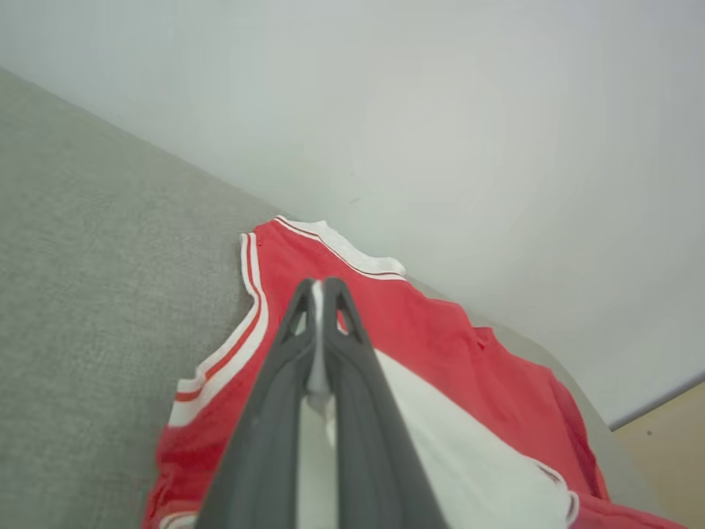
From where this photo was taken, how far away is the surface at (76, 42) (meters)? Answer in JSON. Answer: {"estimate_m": 0.38}
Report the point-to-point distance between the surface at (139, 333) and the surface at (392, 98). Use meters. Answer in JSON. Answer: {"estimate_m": 0.45}
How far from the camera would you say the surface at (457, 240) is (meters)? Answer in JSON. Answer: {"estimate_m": 0.65}
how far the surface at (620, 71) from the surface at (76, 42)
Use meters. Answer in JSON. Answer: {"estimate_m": 0.72}
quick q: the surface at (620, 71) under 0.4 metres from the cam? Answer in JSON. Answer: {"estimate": false}
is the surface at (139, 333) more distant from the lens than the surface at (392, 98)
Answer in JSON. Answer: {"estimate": false}
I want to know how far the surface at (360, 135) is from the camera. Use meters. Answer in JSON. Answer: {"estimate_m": 0.51}
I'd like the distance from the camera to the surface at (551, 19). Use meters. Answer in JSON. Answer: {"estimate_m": 0.48}
